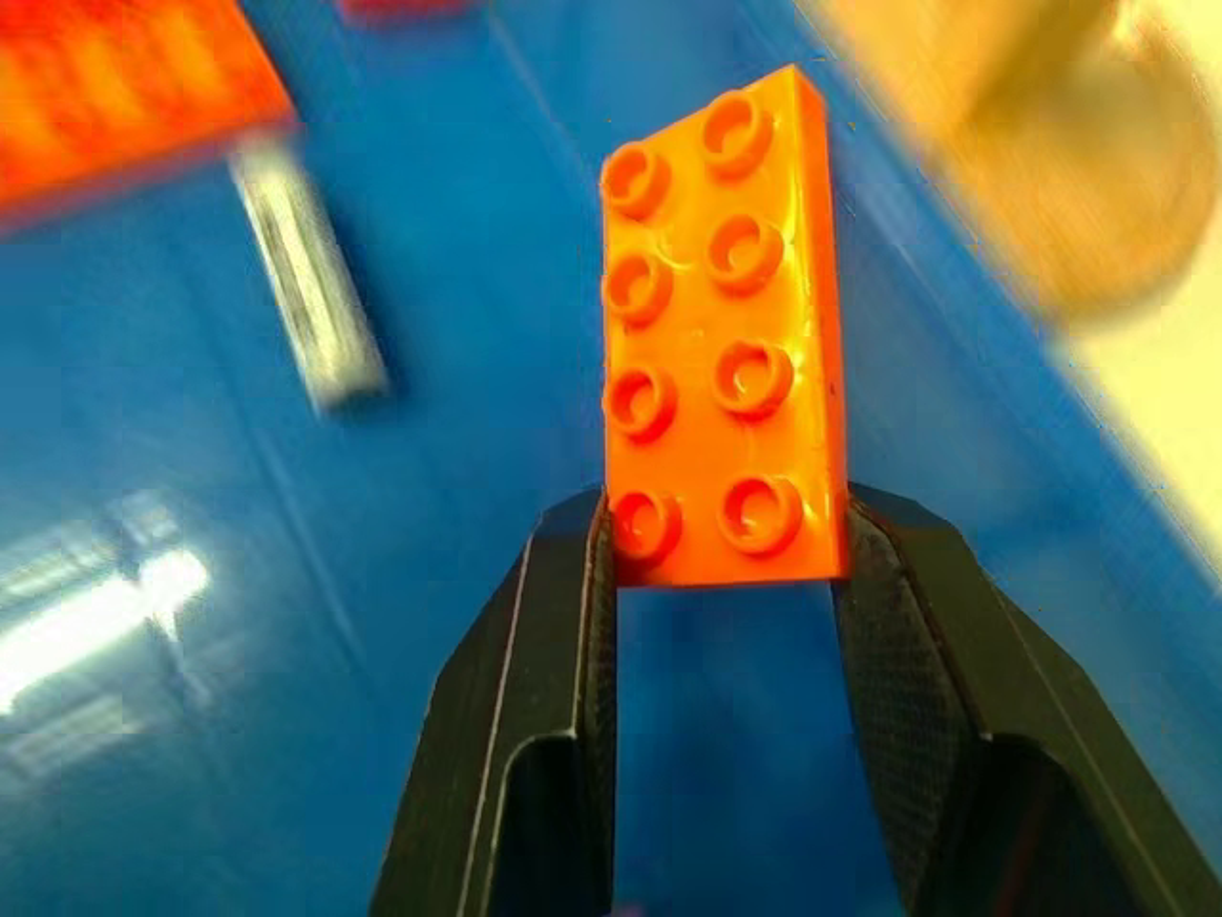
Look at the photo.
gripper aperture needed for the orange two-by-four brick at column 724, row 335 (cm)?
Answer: Roughly 3.0 cm.
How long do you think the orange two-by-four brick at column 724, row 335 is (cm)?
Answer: It's 6.0 cm long.
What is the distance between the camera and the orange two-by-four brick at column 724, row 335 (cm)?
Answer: The depth is 9.3 cm.
